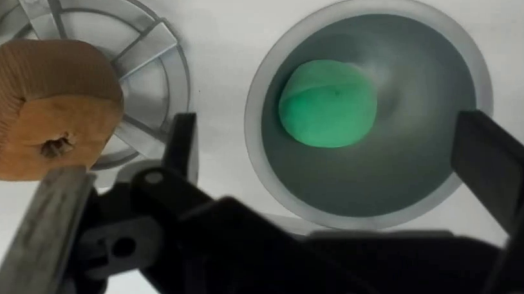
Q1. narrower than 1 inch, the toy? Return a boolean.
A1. False

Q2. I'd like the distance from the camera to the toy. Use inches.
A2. 12.0 inches

